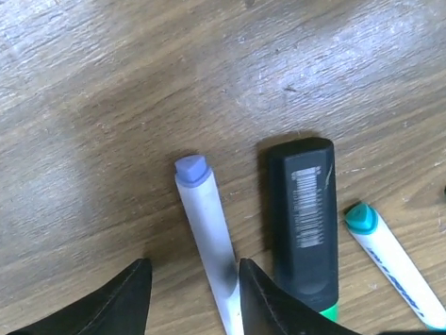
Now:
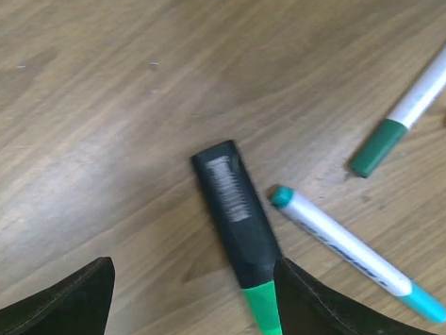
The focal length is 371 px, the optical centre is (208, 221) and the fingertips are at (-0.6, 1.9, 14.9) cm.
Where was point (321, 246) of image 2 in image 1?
[373, 268]
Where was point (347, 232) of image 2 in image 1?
[407, 258]
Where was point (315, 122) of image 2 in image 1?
[433, 130]
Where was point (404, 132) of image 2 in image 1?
out of view
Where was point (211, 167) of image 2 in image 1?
[297, 179]
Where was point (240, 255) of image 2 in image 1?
[293, 281]
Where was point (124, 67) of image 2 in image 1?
out of view
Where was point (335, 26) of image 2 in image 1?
out of view
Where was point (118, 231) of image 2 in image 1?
[140, 227]
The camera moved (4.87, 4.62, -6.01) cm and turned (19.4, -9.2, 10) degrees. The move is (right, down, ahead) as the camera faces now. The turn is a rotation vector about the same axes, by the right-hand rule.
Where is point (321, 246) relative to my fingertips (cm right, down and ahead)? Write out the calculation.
In image 1: (373, 268)
Lens distortion: small
With the camera's turn undone = (373, 268) rotated by (-19.4, 9.2, -10) degrees = (492, 375)
Disparity in x = 492 - 321 = 171 px
Pixels from centre = 492 - 208 = 284 px
Depth = (focal length * move right - pixels from centre * move ahead) / disparity = (371 * 4.87 - 284 * (-6.01)) / 171 = (1806.77 - (-1706.84)) / 171 = 3513.61 / 171 = 20.5 cm
Right of the camera = (x - centre x) * depth / focal length = (321 - 208) * 20.5 / 371 = 6.2 cm
Down from the camera = (y - centre y) * depth / focal length = (246 - 221) * 20.5 / 371 = 1.4 cm
From the fingertips = (right, down, depth) - fingertips = (6.2, 1.4, 20.5) - (-0.6, 1.9, 14.9) = (6.8, -0.5, 5.6) cm
Between the fingers? no
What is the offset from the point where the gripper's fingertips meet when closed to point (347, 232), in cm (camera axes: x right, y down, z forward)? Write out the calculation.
In image 1: (407, 258)
Lens distortion: small
With the camera's turn undone = (407, 258) rotated by (-19.4, 9.2, -10) degrees = (531, 356)
Disparity in x = 531 - 347 = 184 px
Pixels from centre = 531 - 208 = 323 px
Depth = (focal length * move right - pixels from centre * move ahead) / disparity = (371 * 4.87 - 323 * (-6.01)) / 184 = (1806.77 - (-1941.23)) / 184 = 3748 / 184 = 20.4 cm
Right of the camera = (x - centre x) * depth / focal length = (347 - 208) * 20.4 / 371 = 7.6 cm
Down from the camera = (y - centre y) * depth / focal length = (232 - 221) * 20.4 / 371 = 0.6 cm
From the fingertips = (right, down, depth) - fingertips = (7.6, 0.6, 20.4) - (-0.6, 1.9, 14.9) = (8.2, -1.3, 5.5) cm
Between the fingers? no
